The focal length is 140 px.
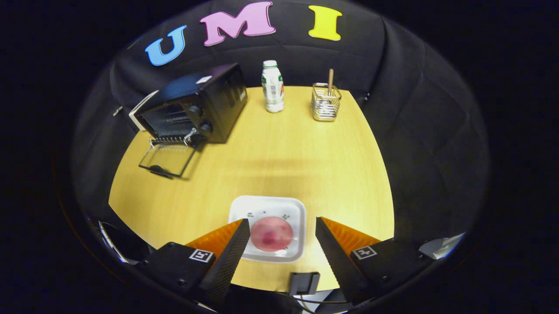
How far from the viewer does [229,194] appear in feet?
0.992

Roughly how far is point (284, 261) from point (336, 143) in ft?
1.117

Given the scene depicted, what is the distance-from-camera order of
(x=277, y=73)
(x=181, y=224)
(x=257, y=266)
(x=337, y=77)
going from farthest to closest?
(x=337, y=77)
(x=277, y=73)
(x=181, y=224)
(x=257, y=266)

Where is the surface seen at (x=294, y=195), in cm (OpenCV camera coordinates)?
(2.2, 7.9, 29.0)

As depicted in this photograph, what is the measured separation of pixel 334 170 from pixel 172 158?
0.485m

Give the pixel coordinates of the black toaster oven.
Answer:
(196, 104)

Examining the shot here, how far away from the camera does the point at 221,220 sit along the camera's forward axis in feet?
0.883

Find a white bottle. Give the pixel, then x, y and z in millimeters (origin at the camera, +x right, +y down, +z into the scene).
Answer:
[272, 87], at (-33, -255, 364)

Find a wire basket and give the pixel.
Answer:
(325,104)

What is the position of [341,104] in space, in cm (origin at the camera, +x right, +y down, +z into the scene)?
(21.6, -24.9, 46.2)

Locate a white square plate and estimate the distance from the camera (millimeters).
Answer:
[245, 209], 280 millimeters

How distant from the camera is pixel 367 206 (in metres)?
0.258

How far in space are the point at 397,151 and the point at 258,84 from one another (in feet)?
2.944

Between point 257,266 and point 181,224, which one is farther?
point 181,224

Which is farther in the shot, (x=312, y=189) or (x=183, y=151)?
(x=183, y=151)

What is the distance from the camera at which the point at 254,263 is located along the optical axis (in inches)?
8.44

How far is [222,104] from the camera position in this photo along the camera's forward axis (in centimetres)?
32.3

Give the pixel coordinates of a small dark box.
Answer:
(304, 283)

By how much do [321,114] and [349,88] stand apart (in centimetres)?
53.0

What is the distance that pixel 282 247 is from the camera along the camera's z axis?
22.8cm

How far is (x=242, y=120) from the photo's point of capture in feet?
1.447

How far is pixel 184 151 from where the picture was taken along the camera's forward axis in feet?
1.245
